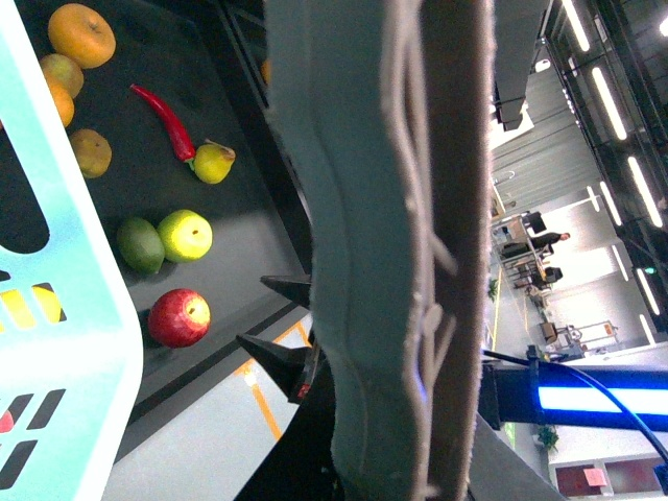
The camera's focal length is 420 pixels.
What's the actual width across the red fruit @ <180, 317>? Answer: approximately 3.1 inches
what is distance of the red fruit @ <180, 317> to the camera Answer: approximately 21.6 inches
Distance of the teal basket @ <70, 362> from the lens? Answer: approximately 8.6 inches
